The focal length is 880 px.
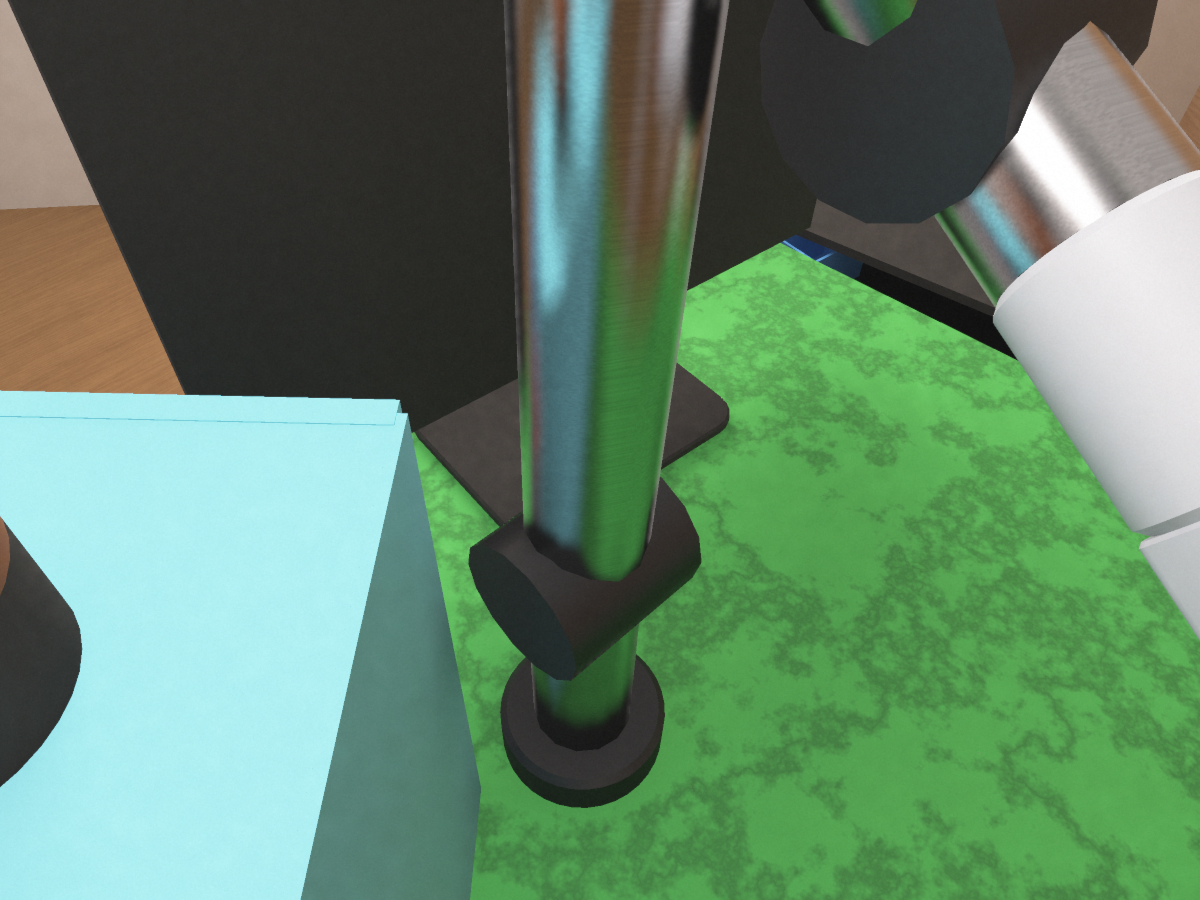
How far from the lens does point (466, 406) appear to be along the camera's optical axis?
719mm

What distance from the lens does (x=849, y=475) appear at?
2.268 ft

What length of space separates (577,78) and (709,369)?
569 millimetres

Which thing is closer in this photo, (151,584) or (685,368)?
(151,584)

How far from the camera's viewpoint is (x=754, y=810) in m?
0.52

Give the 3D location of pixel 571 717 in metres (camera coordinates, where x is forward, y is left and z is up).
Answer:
(0.471, 0.015, -0.143)

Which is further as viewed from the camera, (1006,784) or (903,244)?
(903,244)

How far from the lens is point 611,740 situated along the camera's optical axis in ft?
1.65

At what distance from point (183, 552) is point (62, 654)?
42 mm

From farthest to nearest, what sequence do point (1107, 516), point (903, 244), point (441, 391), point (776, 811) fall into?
point (903, 244)
point (1107, 516)
point (441, 391)
point (776, 811)

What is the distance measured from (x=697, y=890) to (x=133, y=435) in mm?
378

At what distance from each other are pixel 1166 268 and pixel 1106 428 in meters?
0.04

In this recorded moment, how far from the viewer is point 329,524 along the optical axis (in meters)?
0.26

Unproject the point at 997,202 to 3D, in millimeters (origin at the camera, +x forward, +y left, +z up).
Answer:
(219, -98, 61)

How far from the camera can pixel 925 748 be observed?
54.2 centimetres

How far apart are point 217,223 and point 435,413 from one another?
8.33 inches

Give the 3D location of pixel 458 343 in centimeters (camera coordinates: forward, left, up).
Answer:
(57.7, 9.2, 7.0)

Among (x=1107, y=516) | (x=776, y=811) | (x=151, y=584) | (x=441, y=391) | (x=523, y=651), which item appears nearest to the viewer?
(x=151, y=584)

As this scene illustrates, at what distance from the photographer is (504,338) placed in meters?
0.60

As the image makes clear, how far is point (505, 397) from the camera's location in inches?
28.64

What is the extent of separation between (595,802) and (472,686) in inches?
4.34

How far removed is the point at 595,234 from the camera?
0.798ft
